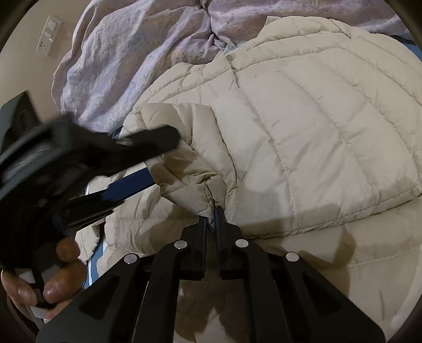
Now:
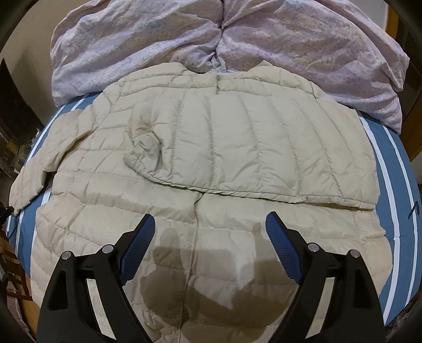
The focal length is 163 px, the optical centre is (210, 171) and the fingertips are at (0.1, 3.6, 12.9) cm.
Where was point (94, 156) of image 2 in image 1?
[132, 200]
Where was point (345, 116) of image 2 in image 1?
[398, 45]
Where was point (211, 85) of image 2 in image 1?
[225, 70]
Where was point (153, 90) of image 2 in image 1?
[166, 104]
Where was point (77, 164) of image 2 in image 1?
[119, 211]
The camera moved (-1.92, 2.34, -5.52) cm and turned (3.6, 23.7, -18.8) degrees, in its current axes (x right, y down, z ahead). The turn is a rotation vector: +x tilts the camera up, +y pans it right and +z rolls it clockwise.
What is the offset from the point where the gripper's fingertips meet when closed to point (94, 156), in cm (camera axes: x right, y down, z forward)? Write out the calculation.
In image 1: (132, 200)
Lens distortion: too large to triangulate
Estimated depth ≈ 20.1 cm
Right of the camera ≈ -17.7 cm
Down from the camera ≈ -2.3 cm
From the fingertips = (right, down, depth) - fingertips = (-17.7, -2.3, 20.1) - (0.1, 3.6, 12.9) = (-17.8, -5.9, 7.2) cm
Would the fingertips close on that exact spot? no
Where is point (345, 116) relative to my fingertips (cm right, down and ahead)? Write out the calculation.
In image 1: (398, 45)
Lens distortion: too large to triangulate
Estimated depth ≈ 19.1 cm
Right of the camera ≈ 22.8 cm
Down from the camera ≈ -9.4 cm
From the fingertips = (right, down, depth) - fingertips = (22.8, -9.4, 19.1) - (0.1, 3.6, 12.9) = (22.7, -13.0, 6.2) cm
Would the fingertips close on that exact spot? no
